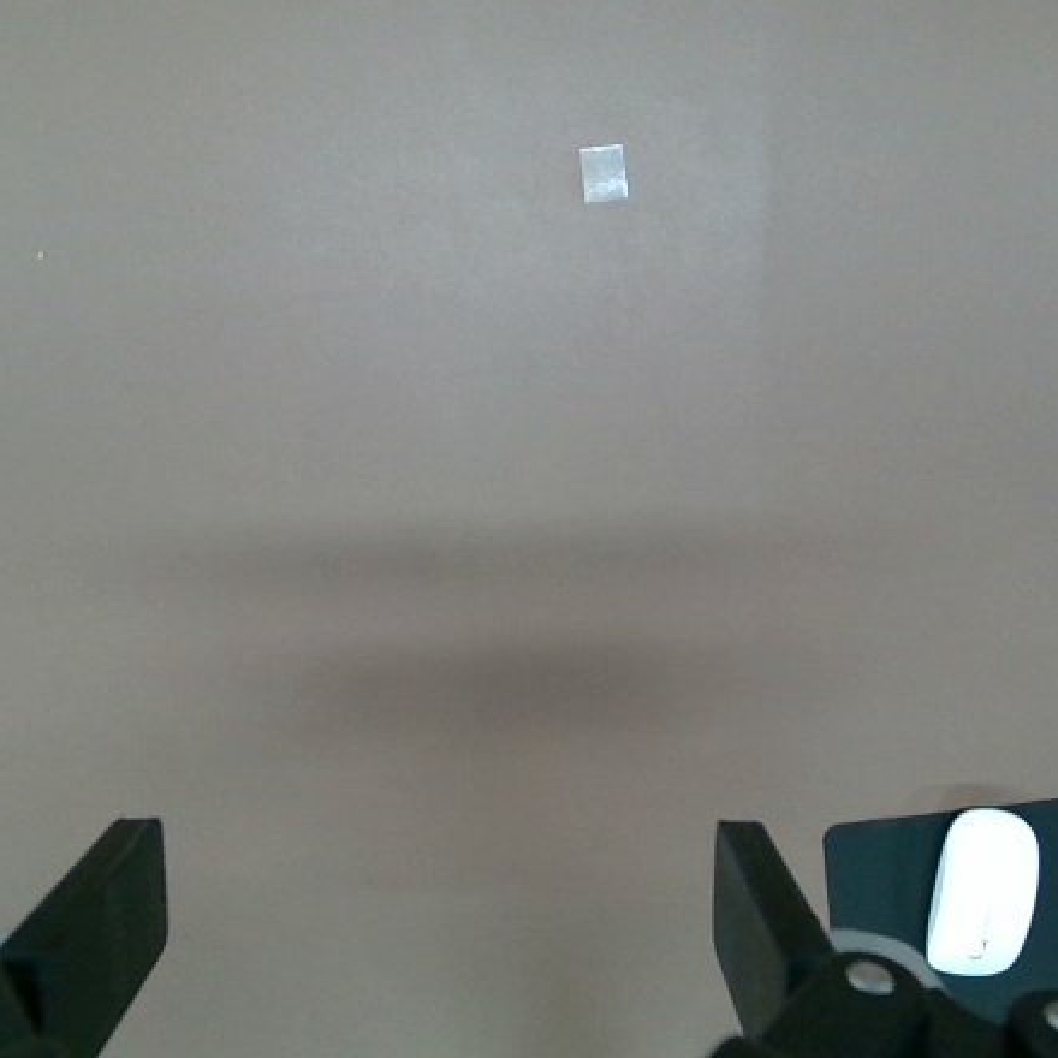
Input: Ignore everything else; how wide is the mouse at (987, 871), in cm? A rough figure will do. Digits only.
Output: 6
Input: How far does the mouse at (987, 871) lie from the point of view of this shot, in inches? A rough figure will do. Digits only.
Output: 22
